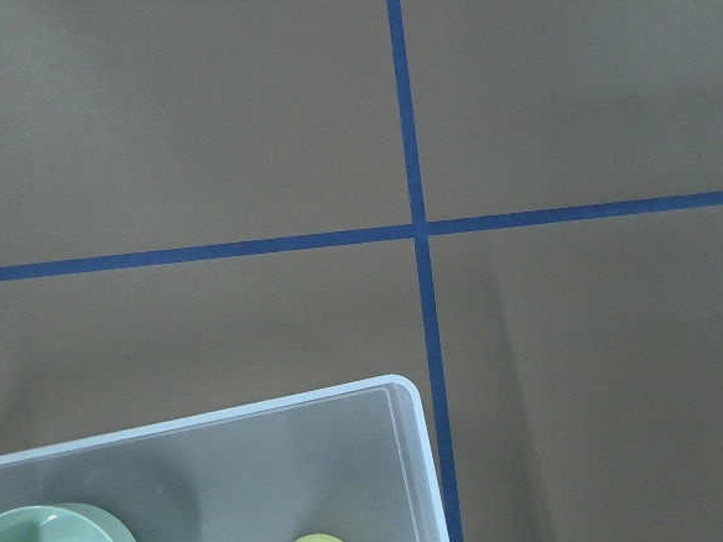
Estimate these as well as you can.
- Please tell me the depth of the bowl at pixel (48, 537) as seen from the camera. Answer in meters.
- Approx. 0.393 meters
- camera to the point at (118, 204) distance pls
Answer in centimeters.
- Approx. 41.6 centimeters
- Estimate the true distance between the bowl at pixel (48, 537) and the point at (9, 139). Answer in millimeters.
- Approx. 282 millimeters
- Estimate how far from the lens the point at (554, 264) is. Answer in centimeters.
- Approx. 40.3 centimeters
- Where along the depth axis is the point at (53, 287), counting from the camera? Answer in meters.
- Approx. 0.411 meters
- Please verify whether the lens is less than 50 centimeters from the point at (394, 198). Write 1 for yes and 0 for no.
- 1
